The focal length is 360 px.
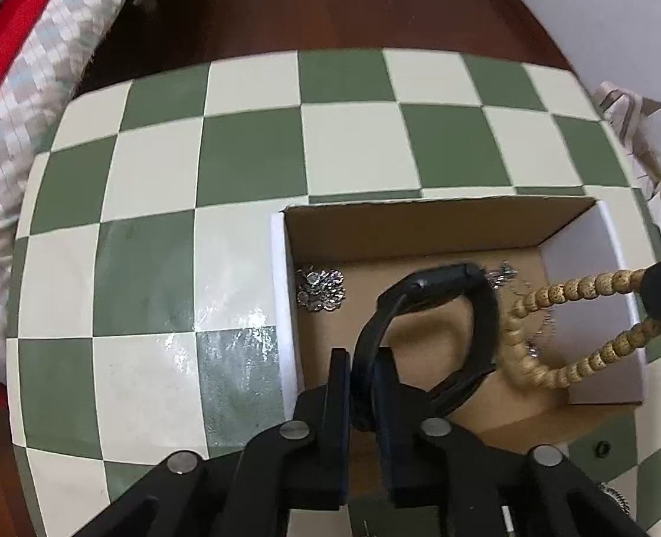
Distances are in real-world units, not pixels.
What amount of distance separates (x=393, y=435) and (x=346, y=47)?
1.018m

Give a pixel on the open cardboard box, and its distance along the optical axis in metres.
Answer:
(432, 223), 0.170 metres

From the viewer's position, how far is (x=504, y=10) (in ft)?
3.321

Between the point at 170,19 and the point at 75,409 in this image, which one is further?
the point at 170,19

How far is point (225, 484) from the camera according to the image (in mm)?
65

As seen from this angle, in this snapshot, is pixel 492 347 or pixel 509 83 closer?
pixel 492 347

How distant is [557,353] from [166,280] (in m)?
0.252

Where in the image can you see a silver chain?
[615, 497]

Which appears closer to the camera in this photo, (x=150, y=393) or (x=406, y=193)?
(x=150, y=393)

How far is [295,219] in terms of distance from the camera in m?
0.153

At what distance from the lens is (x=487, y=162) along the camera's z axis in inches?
9.48

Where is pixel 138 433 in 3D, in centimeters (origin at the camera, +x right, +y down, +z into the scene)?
(-11.4, 9.6, 17.6)

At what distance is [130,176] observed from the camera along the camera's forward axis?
22.5 cm

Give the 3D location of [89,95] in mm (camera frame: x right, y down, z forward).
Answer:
(-224, -156, 250)

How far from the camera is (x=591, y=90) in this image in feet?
2.501

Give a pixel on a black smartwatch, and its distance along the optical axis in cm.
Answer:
(438, 329), 20.1 cm

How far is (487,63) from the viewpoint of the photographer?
0.910ft

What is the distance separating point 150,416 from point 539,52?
1389 mm

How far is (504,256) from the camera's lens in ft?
0.711

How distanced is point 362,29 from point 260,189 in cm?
94.0

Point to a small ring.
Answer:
[602,448]

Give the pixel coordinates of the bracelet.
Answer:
(556,335)

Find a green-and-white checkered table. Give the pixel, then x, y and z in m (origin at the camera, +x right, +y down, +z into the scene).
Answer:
(161,276), at (-0.104, 0.005, 0.205)
